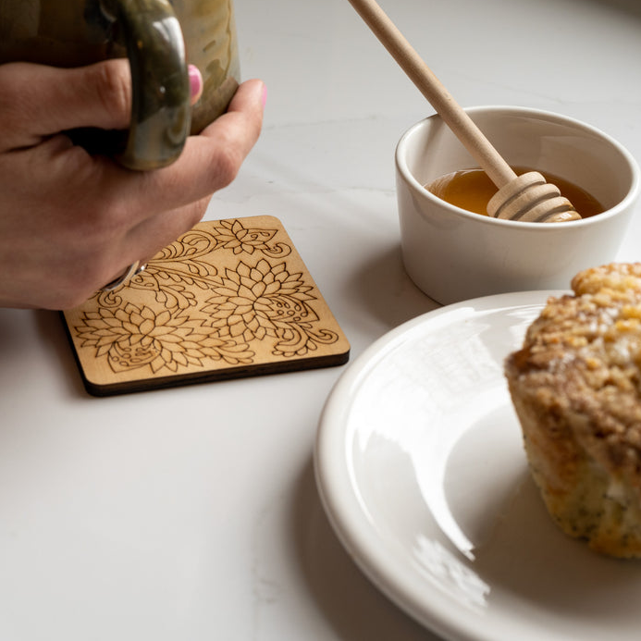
- Please estimate how far the honey dipper at (x=456, y=118) lies from the white ceramic bowl at (x=502, y=243).
- ~67 mm
- distance from camera to the honey dipper?
- Estimated at 629 mm.
- distance camera the spot at pixel (x=153, y=474)
- That's 541 mm.
